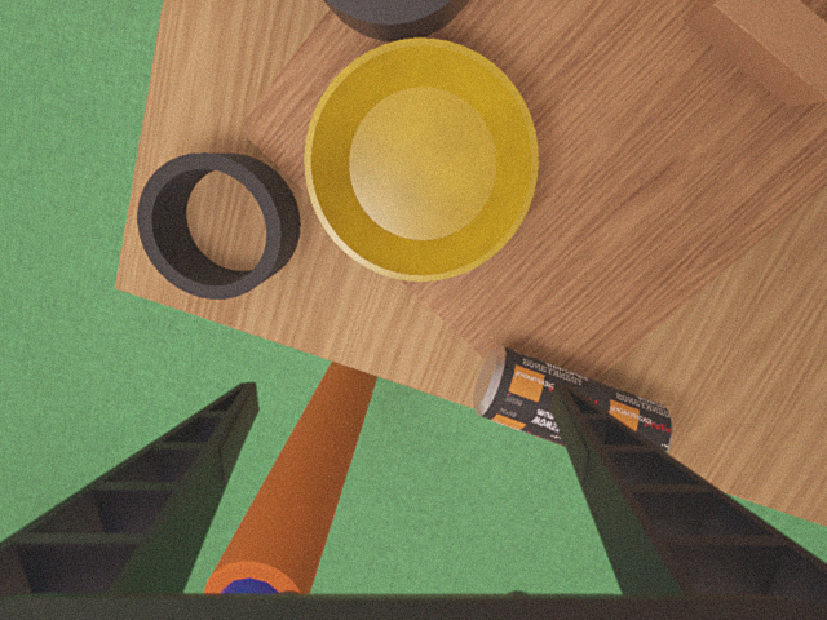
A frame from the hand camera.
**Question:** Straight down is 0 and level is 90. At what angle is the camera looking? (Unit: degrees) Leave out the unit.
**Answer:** 17

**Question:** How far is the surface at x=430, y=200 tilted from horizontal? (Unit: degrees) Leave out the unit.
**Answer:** 0

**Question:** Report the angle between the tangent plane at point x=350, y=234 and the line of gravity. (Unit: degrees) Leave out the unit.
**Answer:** 27

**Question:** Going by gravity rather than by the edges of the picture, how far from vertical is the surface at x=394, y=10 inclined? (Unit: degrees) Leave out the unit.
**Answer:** 90

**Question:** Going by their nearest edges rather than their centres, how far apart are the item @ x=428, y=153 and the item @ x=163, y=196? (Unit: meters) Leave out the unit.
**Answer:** 0.021

